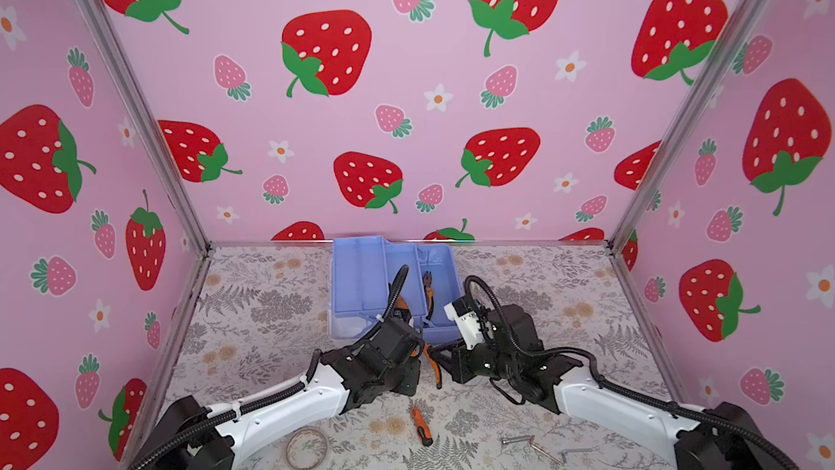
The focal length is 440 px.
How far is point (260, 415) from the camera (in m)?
0.489
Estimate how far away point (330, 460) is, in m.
0.863
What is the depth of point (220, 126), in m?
1.004
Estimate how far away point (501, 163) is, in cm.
108.3
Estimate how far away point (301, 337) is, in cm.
104.8
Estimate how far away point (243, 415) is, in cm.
48.0
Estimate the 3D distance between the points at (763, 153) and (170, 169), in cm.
123.4
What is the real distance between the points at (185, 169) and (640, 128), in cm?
109.9
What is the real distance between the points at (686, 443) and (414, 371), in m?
0.404
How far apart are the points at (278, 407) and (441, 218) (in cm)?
82.1
